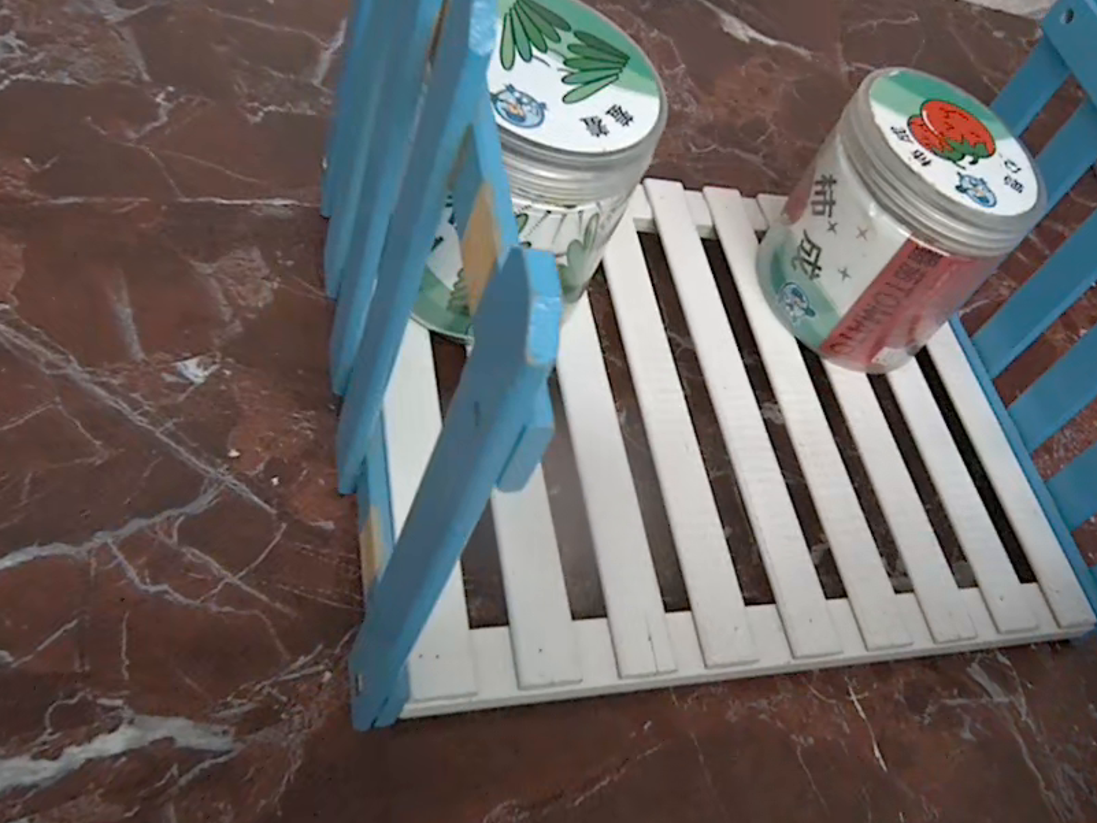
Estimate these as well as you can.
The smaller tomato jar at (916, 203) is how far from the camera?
approximately 33.4 cm
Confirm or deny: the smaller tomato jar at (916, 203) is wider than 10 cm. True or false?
false
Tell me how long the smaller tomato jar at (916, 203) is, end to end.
approximately 11.4 cm
